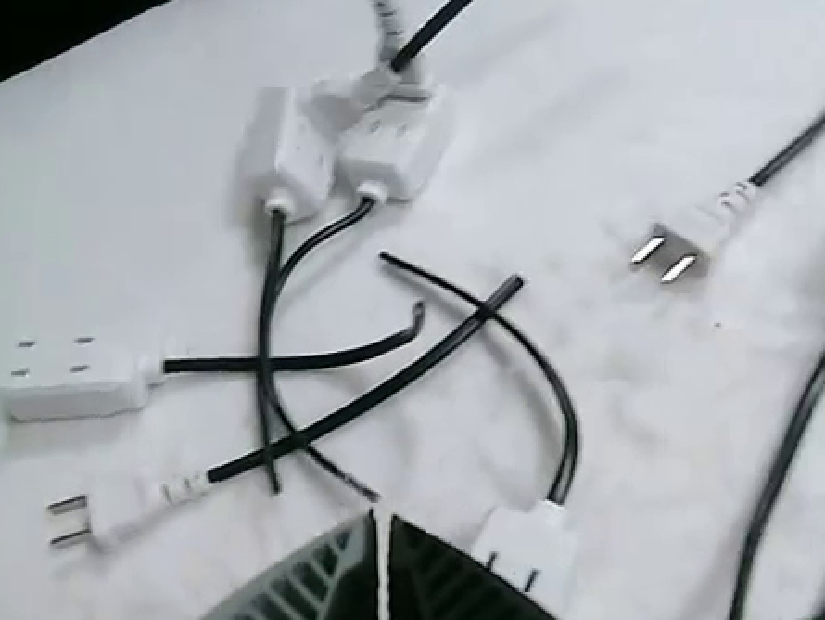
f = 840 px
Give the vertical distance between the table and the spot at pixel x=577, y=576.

0.0 centimeters.

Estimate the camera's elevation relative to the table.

23.9 centimeters.

